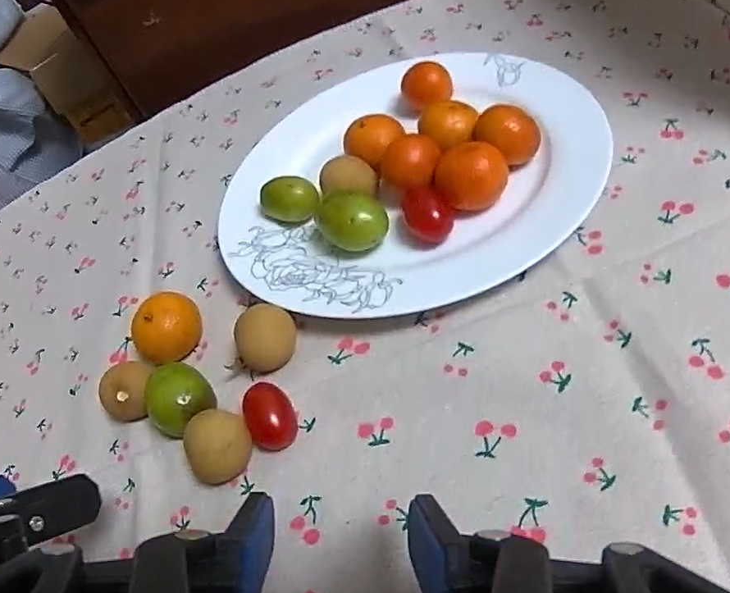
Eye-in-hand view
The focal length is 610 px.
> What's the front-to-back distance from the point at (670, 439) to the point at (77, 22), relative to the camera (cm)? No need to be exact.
29 centimetres
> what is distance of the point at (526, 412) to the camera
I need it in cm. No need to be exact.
20 centimetres
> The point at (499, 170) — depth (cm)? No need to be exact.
26 centimetres
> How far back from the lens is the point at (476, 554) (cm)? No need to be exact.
10 centimetres
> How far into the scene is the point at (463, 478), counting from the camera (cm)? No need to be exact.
20 centimetres
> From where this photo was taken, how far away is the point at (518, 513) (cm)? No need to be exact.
18 centimetres
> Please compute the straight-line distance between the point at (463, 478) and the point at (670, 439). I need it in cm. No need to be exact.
7 centimetres
